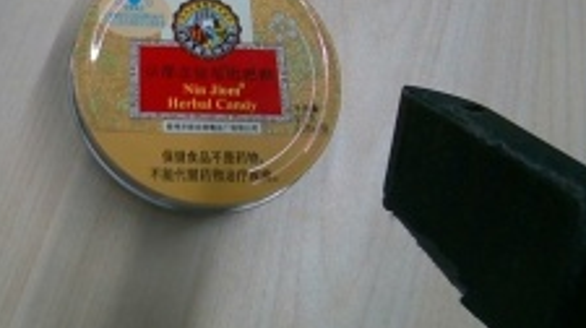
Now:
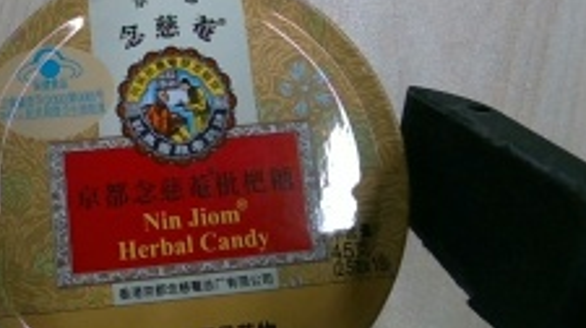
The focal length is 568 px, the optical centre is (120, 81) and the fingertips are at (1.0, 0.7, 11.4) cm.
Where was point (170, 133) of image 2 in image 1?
[202, 42]
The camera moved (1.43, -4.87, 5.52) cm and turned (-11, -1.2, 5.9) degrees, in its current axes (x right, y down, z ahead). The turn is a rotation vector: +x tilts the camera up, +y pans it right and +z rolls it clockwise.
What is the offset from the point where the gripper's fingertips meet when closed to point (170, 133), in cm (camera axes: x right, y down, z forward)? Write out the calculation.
Match in image 1: (202, 42)
Lens distortion: small
With the camera's turn undone = (202, 42) rotated by (11, 1.2, -5.9) degrees = (207, -80)
Disparity in y = -80 − 133 = -213 px
Pixels from centre = -80 − 81 = -161 px
Depth = (focal length × move down − pixels from centre × move ahead) / disparity = (568 × (-4.87) − (-161) × 5.52) / (-213) = (-2766.16 − (-888.72)) / (-213) = -1877.44 / (-213) = 8.8 cm
Right of the camera = (x − centre x) × depth / focal length = (170 − 120) × 8.8 / 568 = 0.8 cm
Down from the camera = (y − centre y) × depth / focal length = (133 − 81) × 8.8 / 568 = 0.8 cm
Offset = (right, down, depth) − fingertips = (0.8, 0.8, 8.8) − (1.0, 0.7, 11.4) = (-0.2, 0.1, -2.6) cm
Between the fingers? yes
